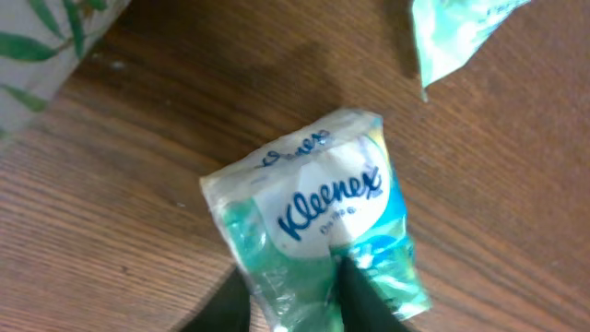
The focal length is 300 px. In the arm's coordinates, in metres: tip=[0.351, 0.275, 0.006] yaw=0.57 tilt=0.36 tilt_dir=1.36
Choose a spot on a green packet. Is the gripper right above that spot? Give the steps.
Green packet: at (455, 23)
Going straight down, the gripper lands at: (291, 275)
Gap right in the picture: about 0.045 m
Gap up in the picture: about 0.076 m
Picture right, in the arm's axes = (cos(yaw), sin(yaw)) = (cos(0.57), sin(0.57)) = (0.842, 0.540)
Picture up, in the arm's axes = (-sin(yaw), cos(yaw)) = (-0.540, 0.842)
Move = gap right * picture right + gap up * picture up = 0.045 * (0.842, 0.540) + 0.076 * (-0.540, 0.842) = (-0.003, 0.088) m
Target = tip + move = (0.351, 0.275) + (-0.003, 0.088) = (0.348, 0.363) m
Distance to move = sqrt((-0.003)^2 + 0.088^2) = 0.088 m
Lined up (within 0.02 m)? 0.088 >= 0.02, so no
